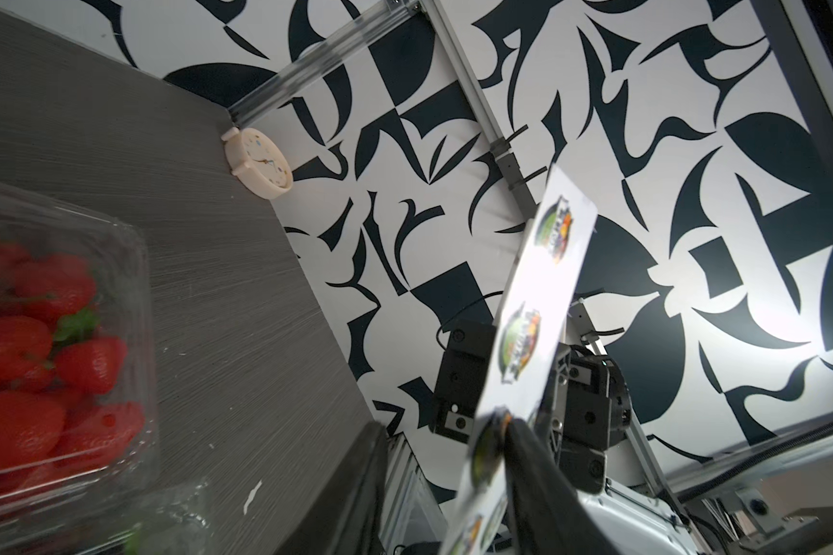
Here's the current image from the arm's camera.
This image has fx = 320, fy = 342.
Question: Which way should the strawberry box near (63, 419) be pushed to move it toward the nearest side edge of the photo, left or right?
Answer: left

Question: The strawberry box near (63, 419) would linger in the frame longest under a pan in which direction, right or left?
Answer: left

